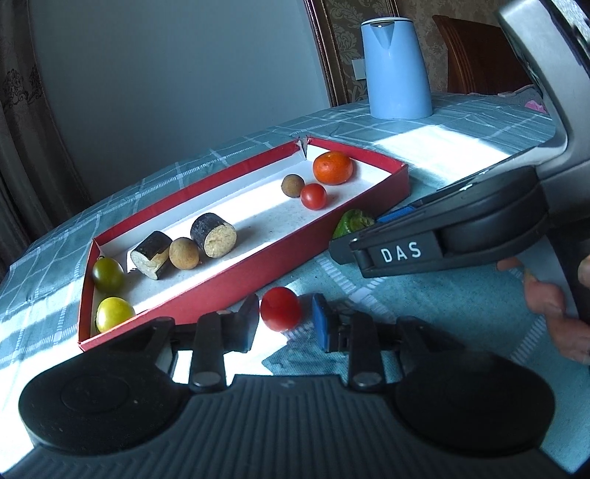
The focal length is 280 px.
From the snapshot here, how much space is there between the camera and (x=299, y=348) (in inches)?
5.71

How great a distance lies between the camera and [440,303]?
5.40 inches

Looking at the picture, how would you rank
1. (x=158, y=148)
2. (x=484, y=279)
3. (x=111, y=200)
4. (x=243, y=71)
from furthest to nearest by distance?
1. (x=158, y=148)
2. (x=243, y=71)
3. (x=111, y=200)
4. (x=484, y=279)

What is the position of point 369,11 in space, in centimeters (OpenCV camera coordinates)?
(33.1, -91.5, 81.5)

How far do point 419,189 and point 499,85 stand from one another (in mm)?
1454

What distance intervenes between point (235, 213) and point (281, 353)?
0.616 feet

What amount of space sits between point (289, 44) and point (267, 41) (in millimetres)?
91

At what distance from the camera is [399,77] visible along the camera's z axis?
464mm

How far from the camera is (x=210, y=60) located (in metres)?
0.926

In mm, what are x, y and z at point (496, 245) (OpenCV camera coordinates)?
(65, 3, 68)

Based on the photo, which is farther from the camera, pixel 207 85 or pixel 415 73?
pixel 207 85

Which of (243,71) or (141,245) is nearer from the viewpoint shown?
(141,245)

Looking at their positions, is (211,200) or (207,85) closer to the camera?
(211,200)

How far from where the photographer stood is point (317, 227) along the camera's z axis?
0.197 m

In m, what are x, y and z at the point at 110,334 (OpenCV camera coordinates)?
(-0.116, 0.065, 0.143)

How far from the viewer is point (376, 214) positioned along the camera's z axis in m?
0.231

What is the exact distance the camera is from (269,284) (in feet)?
0.650

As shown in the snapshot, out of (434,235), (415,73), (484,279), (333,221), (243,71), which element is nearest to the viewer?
(434,235)

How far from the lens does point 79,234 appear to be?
39.8 cm

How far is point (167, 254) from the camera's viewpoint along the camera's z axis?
231 mm

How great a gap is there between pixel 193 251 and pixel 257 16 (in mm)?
1100

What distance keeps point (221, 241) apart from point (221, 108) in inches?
39.13

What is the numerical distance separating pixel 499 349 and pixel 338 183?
23.6 cm
